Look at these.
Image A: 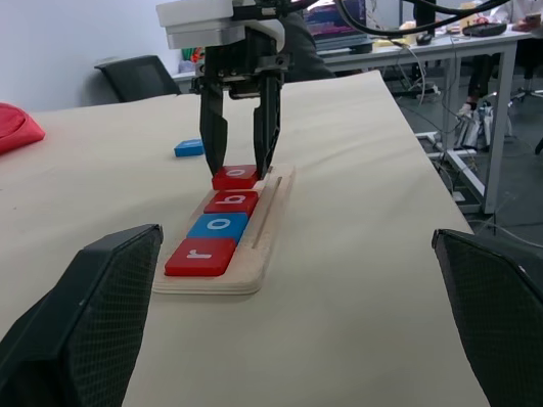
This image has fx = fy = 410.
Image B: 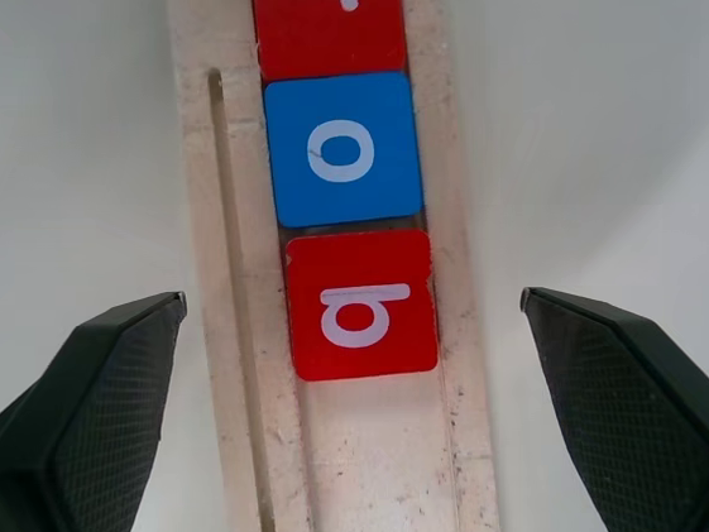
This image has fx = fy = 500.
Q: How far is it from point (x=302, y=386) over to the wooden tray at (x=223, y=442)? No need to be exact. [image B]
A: 2 cm
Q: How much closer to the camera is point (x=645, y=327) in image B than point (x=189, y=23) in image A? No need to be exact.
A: 15 cm
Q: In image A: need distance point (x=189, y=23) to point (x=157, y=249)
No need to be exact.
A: 17 cm
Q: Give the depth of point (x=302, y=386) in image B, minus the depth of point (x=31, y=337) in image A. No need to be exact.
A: 5 cm
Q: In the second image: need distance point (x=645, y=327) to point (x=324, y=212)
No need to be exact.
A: 6 cm
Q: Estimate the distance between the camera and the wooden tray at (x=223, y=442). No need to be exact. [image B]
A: 11 cm
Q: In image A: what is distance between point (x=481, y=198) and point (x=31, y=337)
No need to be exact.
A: 164 cm
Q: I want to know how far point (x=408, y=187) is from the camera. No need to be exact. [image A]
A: 29 cm
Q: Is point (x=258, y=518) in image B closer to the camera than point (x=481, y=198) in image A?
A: Yep
